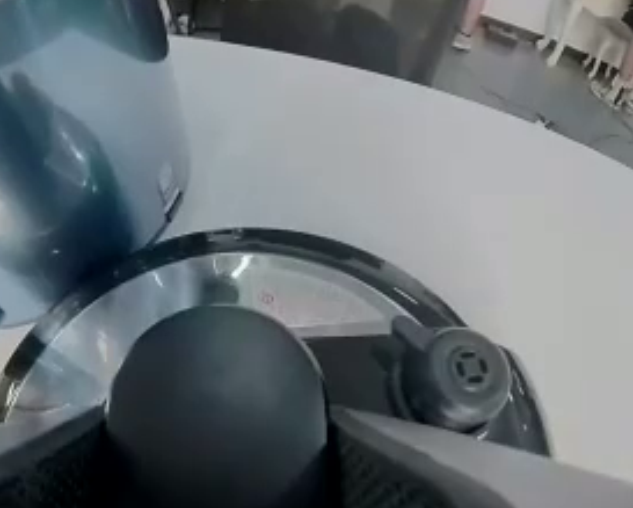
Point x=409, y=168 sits 30 cm from the camera.
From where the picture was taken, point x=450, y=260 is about 26 cm away.
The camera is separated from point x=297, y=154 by 30 cm.
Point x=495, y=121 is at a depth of 35 cm.
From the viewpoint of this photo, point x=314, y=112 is 33 cm away.
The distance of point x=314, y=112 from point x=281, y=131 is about 4 cm.
